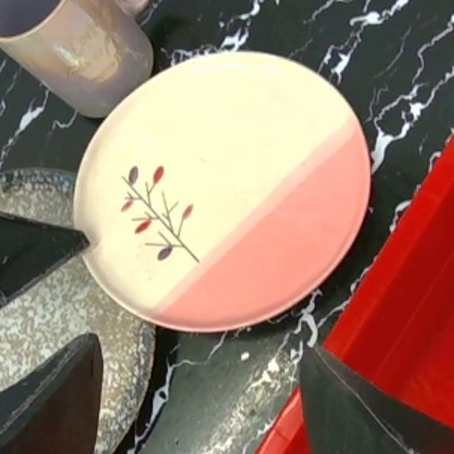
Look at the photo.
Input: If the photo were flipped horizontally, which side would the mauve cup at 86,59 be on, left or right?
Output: Right.
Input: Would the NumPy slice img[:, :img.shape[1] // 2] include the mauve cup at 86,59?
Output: Yes.
